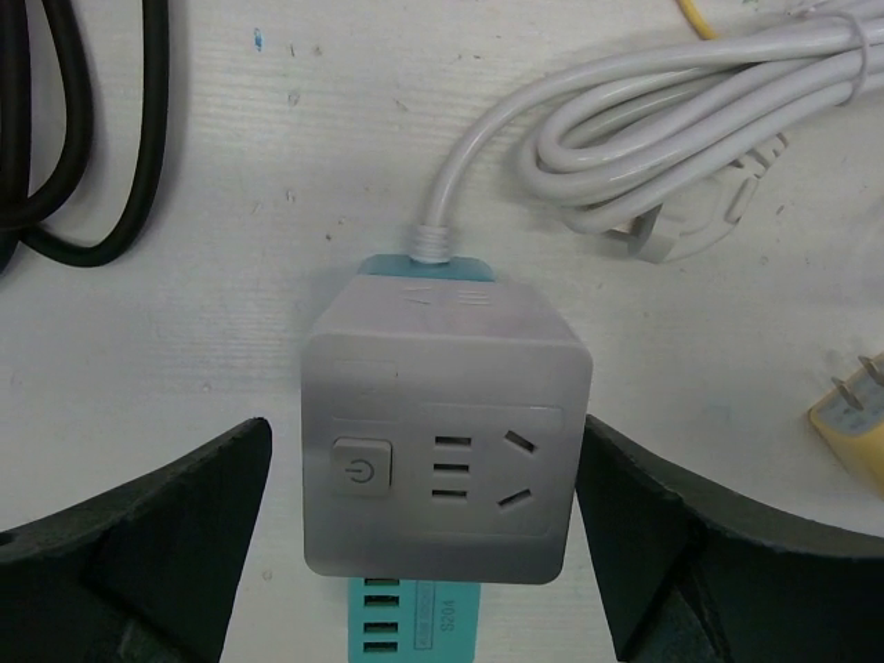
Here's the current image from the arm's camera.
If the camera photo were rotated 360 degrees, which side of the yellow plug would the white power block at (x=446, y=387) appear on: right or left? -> left
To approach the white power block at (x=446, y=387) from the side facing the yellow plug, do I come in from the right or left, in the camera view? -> right
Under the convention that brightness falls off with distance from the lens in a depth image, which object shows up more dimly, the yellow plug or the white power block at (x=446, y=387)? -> the yellow plug
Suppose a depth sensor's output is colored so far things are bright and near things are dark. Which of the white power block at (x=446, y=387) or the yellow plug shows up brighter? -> the yellow plug
